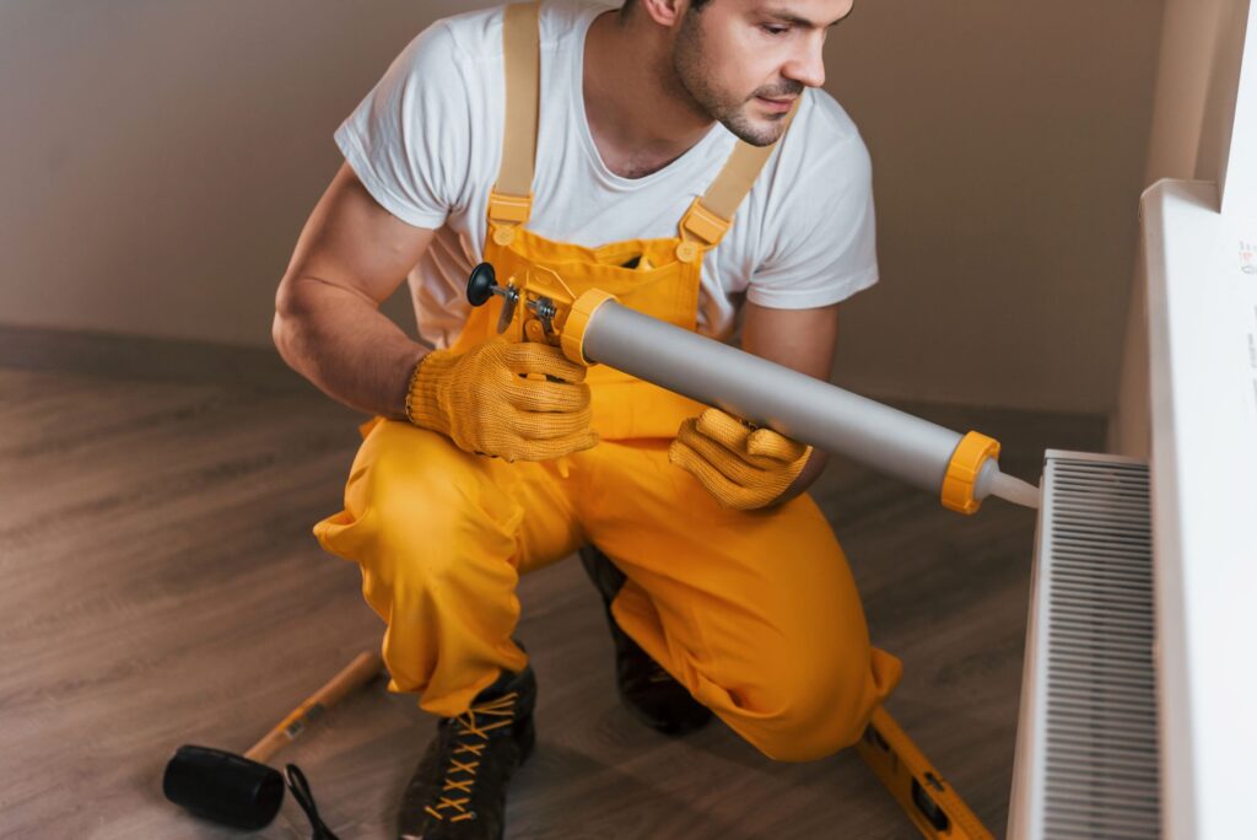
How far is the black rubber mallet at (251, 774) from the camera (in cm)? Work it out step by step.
Edge pixels: (161, 785), (384, 670)
Physical span ≈ 27.0 cm
Span in pixels = √((384 − 161)² + (785 − 670)²) = 251 px
Focal length ≈ 1490 px
Depth = focal length × physical span / span in pixels = 1490 × 27.0 / 251 = 160.3 cm
